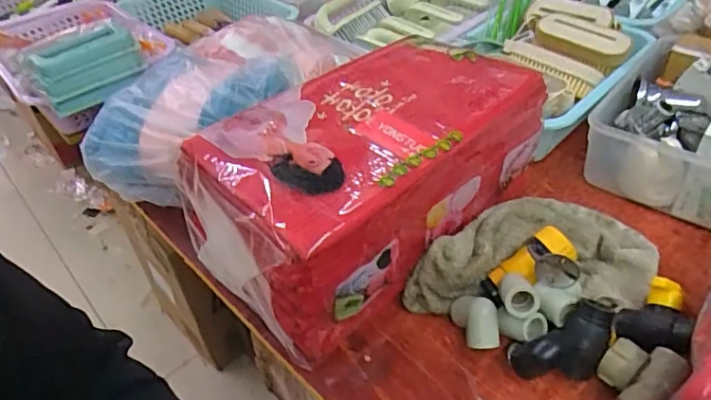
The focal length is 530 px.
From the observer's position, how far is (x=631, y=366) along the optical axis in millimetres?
407

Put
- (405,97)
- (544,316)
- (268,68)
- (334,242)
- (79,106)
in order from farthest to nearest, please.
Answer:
(79,106)
(268,68)
(405,97)
(544,316)
(334,242)

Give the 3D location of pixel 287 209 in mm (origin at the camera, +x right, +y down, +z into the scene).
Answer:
(-49, 6, 389)

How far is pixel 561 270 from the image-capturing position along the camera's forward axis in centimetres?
44.5

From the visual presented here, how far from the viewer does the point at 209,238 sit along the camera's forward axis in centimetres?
48.6

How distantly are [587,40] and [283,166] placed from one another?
0.497 meters

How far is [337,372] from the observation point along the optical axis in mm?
468

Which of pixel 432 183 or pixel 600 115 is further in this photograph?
pixel 600 115

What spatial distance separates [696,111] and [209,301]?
728 millimetres

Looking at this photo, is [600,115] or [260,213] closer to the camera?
[260,213]

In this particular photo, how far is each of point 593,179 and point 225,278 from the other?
1.381 ft

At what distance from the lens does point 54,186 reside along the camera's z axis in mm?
1530

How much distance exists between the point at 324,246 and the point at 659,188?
1.290ft

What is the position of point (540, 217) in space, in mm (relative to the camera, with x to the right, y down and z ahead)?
(187, 17, 540)

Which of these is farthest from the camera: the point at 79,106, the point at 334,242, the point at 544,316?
the point at 79,106

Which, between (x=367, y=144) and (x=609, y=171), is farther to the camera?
(x=609, y=171)

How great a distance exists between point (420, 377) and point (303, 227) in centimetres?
17.6

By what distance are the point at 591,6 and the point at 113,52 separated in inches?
26.46

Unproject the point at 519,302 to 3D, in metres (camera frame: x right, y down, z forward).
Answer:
(0.134, 0.084, 0.439)

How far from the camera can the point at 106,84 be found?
27.48 inches

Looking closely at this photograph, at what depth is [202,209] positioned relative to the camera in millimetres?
469

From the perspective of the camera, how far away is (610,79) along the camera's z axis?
0.642 metres

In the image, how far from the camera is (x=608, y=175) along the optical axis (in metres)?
0.599
